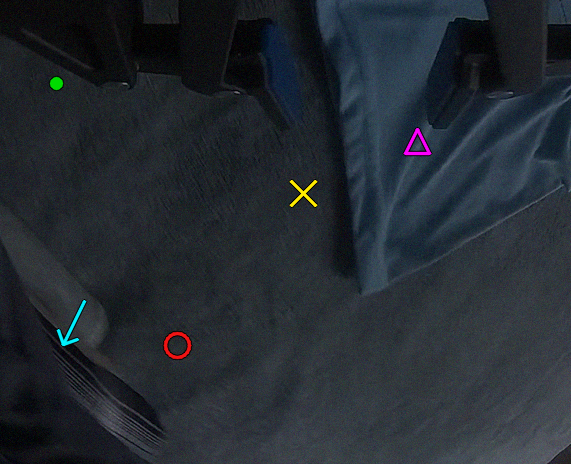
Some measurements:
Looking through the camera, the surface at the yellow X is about 238 millimeters away.
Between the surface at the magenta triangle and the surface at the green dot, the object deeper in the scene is the surface at the magenta triangle.
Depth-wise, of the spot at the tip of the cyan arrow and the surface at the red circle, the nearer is the spot at the tip of the cyan arrow.
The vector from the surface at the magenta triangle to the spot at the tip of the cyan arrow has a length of 181 millimeters.
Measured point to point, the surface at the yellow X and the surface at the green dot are 122 millimeters apart.
